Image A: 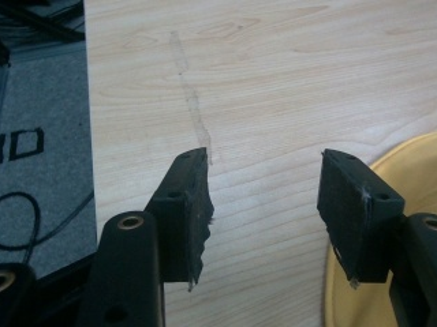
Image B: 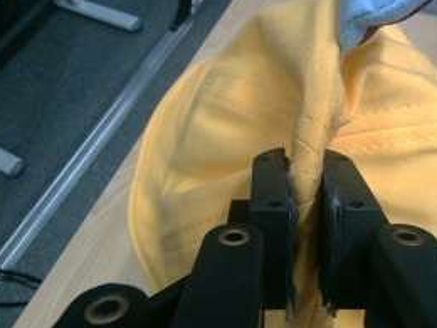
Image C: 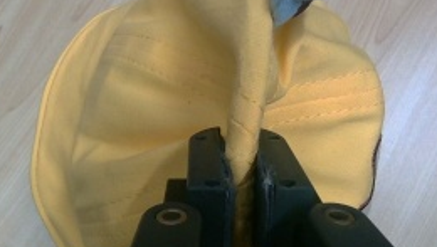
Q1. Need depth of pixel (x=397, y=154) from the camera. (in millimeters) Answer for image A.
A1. The depth is 198 mm.

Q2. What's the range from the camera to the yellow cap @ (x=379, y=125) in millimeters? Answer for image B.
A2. It's 133 mm away.

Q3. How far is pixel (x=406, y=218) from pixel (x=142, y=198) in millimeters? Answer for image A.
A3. It comes to 164 mm.

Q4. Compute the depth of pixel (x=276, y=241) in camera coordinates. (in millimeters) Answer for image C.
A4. The depth is 81 mm.

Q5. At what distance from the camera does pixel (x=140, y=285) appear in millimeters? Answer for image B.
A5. Somewhere near 451 mm.

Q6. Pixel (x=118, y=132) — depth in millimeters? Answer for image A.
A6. 230 mm.

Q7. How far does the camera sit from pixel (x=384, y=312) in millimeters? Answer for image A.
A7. 135 mm.

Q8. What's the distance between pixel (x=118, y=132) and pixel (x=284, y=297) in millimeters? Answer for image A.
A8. ~164 mm

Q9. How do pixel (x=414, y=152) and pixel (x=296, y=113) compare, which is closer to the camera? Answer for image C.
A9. Closer: pixel (x=296, y=113)

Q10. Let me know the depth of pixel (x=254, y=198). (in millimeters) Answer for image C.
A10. 93 mm or so.

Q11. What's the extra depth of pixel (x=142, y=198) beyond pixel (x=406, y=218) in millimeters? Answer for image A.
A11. Pixel (x=142, y=198) is farther by 133 mm.

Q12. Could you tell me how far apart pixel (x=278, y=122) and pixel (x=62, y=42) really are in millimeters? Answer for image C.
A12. roughly 231 mm

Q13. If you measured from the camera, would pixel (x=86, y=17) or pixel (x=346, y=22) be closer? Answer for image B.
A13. I'd say pixel (x=346, y=22).

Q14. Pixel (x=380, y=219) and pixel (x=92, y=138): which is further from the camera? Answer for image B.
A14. Pixel (x=92, y=138) is the farther one.

